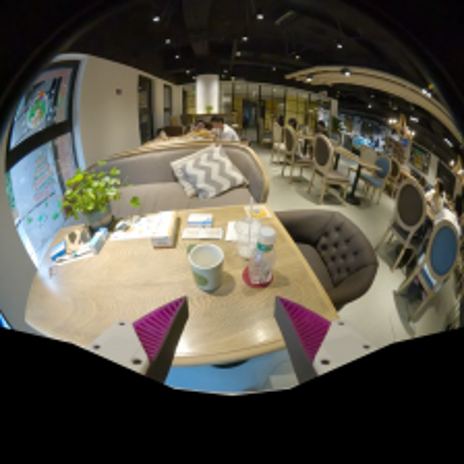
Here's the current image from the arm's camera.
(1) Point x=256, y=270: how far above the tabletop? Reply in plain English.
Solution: Relative to the tabletop, the height of point x=256, y=270 is 53 mm.
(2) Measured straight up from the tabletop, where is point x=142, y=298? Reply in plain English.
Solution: Relative to the tabletop, the height of point x=142, y=298 is 0 mm.
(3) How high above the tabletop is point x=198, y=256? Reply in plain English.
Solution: Measured up from the tabletop, point x=198, y=256 is at 70 mm.
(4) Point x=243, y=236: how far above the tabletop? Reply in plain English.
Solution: Measured up from the tabletop, point x=243, y=236 is at 92 mm.
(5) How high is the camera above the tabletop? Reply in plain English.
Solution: The lens's height over the tabletop is 415 mm.
